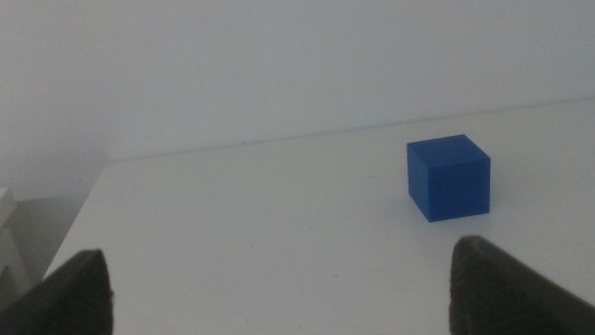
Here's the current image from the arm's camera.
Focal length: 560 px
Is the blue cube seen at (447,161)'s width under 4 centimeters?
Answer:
no
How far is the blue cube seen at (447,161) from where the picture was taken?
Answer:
About 16.8 inches.
